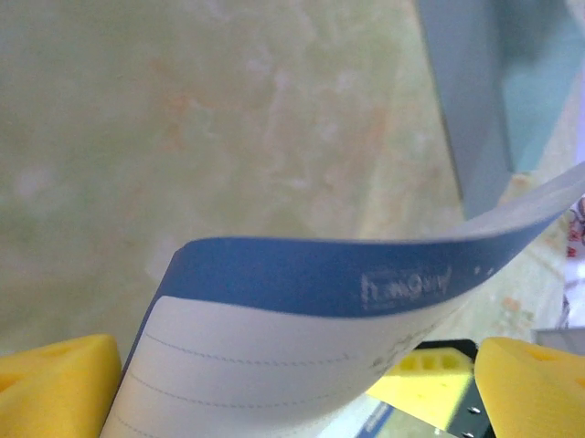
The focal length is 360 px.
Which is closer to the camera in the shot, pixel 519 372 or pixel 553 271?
pixel 519 372

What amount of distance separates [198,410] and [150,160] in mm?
81

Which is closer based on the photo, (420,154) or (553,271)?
(420,154)

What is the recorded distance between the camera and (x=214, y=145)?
0.14 m

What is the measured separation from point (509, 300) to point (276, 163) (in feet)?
1.25

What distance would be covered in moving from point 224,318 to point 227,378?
0.043ft

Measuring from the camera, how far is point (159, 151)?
0.12 m

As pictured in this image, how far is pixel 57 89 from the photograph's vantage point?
0.327ft

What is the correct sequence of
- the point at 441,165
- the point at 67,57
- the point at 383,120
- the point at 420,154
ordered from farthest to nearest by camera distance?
the point at 441,165 → the point at 420,154 → the point at 383,120 → the point at 67,57

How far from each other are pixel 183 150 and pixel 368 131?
108 millimetres

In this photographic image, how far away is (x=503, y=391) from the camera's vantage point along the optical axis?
3.28 inches

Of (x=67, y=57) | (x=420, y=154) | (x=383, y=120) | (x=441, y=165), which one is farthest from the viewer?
(x=441, y=165)

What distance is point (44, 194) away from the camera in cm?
10.1

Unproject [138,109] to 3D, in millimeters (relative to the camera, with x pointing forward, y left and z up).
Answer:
(115, 50, 35)

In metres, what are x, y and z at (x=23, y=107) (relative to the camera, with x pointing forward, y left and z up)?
(0.095, 0.072, 0.030)

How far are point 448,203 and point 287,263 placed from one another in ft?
0.80

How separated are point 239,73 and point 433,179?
0.17 m

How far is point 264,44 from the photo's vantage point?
0.472 ft

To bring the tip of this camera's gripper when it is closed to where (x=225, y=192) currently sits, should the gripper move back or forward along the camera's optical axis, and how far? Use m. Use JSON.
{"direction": "forward", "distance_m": 0.045}

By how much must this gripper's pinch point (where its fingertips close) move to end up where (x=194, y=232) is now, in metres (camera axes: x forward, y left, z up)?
(0.038, 0.038, 0.025)

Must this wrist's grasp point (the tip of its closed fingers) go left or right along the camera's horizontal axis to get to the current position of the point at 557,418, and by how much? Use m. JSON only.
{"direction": "right", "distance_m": 0.049}

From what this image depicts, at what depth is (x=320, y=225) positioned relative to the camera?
17.9 centimetres

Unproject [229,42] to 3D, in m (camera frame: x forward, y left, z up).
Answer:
(0.134, 0.023, 0.066)

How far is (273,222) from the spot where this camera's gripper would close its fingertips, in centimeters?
7.0

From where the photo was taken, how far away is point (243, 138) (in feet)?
0.47

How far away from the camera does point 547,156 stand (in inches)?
17.43

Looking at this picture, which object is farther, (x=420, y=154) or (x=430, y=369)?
(x=420, y=154)
